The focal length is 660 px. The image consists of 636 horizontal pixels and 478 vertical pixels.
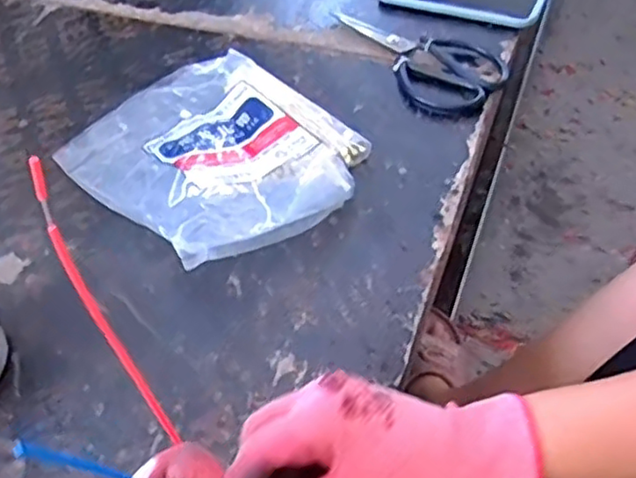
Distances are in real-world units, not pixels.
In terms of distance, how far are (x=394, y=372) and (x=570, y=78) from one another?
1.122 meters

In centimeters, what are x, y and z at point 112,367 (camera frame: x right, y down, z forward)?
(-14.1, 8.9, 45.6)

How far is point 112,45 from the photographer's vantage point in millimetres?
701

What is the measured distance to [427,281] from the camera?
18.98 inches

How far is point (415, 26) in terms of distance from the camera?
66.1 centimetres

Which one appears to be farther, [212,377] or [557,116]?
[557,116]

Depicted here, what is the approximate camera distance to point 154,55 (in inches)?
26.94

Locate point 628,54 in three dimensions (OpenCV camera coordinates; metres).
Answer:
(0.649, -0.387, 1.382)

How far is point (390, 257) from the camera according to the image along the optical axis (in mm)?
499

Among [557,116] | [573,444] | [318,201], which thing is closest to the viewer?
[573,444]

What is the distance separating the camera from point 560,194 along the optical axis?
121.5 cm

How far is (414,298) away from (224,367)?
0.142m

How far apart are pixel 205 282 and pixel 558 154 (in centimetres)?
96.3

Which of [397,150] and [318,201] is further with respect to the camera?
[397,150]

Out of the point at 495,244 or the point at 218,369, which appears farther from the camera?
the point at 495,244

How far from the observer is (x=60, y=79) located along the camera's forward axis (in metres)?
0.673

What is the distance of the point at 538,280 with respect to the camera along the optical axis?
3.674 feet

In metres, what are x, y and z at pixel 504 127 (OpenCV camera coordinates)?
(0.320, -0.191, 1.134)

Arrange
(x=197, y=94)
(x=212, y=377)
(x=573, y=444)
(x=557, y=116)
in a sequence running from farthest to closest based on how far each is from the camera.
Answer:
1. (x=557, y=116)
2. (x=197, y=94)
3. (x=212, y=377)
4. (x=573, y=444)

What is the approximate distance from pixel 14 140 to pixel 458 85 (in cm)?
41.7

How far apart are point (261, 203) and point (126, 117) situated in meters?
0.199

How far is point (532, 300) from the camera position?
109.8 centimetres

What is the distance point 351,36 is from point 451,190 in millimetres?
227
